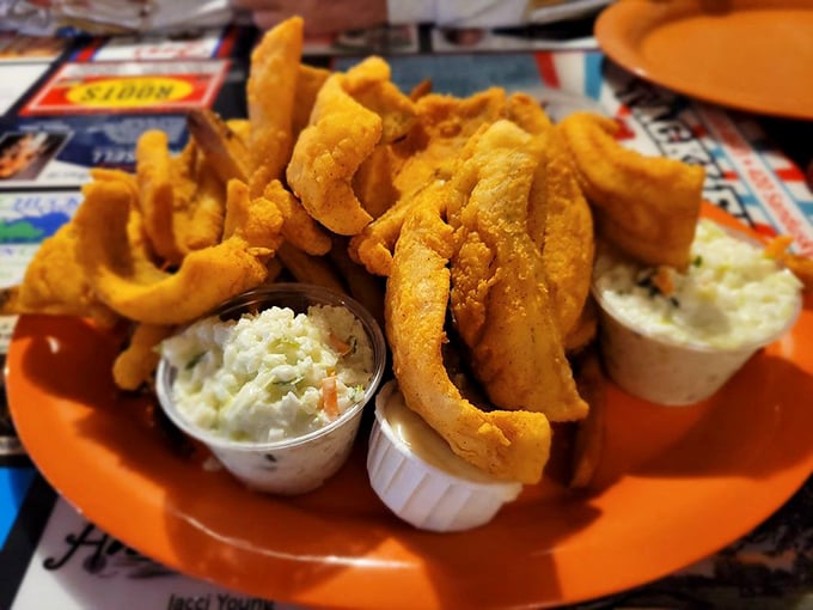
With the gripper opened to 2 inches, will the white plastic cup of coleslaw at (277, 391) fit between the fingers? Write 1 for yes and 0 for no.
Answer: 0
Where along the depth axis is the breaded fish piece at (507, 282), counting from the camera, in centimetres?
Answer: 31.4 centimetres.
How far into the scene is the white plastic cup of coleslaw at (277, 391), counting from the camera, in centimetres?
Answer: 30.9 centimetres.
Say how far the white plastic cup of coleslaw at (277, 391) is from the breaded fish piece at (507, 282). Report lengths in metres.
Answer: 0.082 metres.
